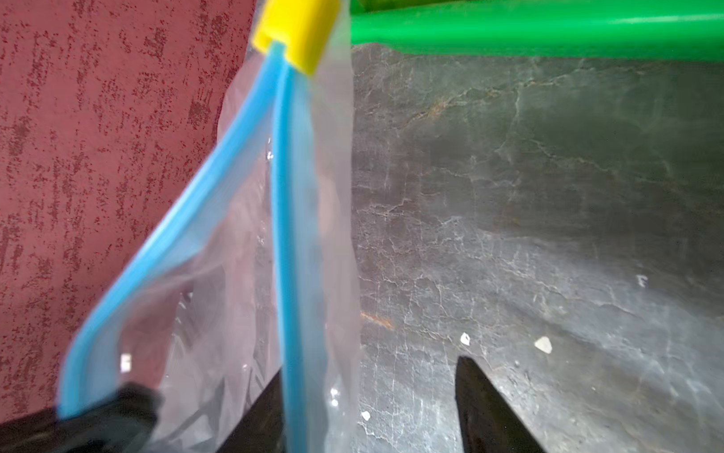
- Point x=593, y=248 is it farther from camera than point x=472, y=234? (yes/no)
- no
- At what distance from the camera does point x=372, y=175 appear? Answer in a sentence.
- The image puts point x=372, y=175 at a depth of 277 millimeters.
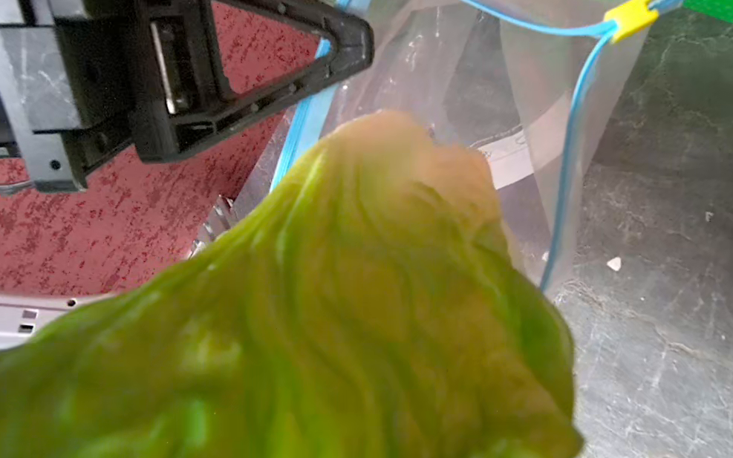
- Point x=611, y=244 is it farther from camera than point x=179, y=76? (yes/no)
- yes
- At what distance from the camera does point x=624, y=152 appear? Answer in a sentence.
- The image puts point x=624, y=152 at a depth of 323 millimeters.
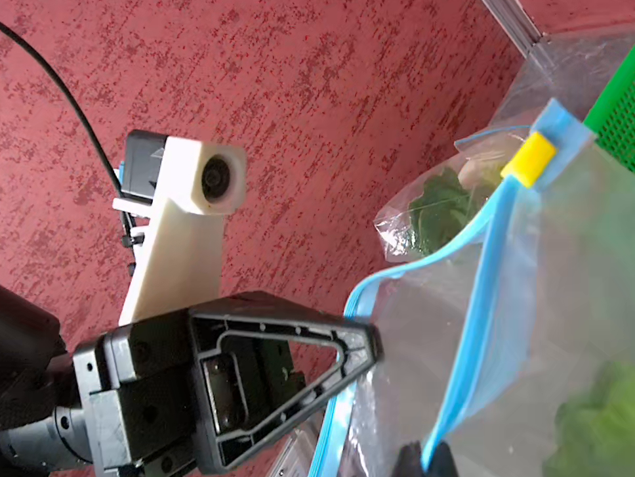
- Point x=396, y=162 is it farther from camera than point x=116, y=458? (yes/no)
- yes
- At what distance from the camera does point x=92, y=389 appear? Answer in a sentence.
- The image puts point x=92, y=389 at a depth of 192 millimeters.
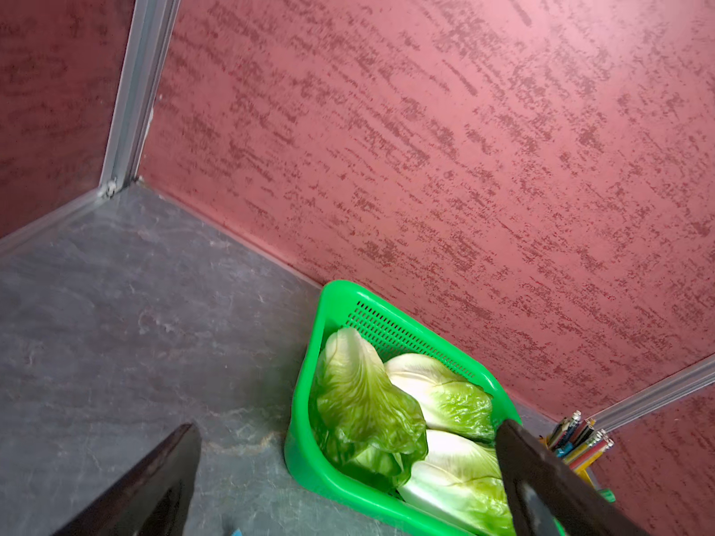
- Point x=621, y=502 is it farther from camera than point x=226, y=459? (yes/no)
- yes
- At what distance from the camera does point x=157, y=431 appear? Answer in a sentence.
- The image puts point x=157, y=431 at a depth of 273 millimeters.
